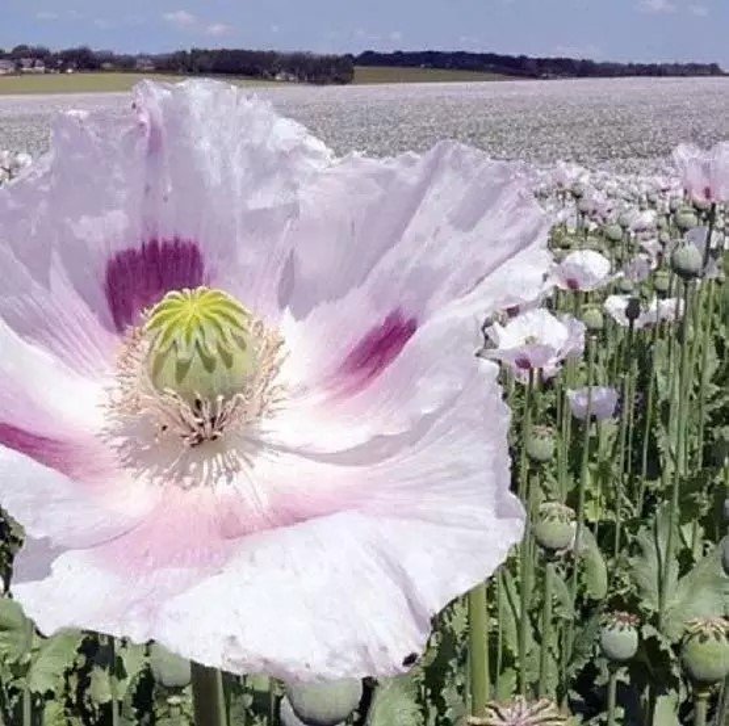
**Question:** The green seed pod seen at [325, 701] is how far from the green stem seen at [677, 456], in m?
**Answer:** 0.772

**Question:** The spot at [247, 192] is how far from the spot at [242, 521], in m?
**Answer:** 0.138

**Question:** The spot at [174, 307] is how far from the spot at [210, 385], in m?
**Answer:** 0.031

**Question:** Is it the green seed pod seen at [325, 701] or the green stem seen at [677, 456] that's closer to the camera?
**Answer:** green seed pod

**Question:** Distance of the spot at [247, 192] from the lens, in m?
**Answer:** 0.859

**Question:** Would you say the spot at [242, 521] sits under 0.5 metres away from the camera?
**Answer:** No

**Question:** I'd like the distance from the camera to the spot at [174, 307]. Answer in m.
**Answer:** 0.809

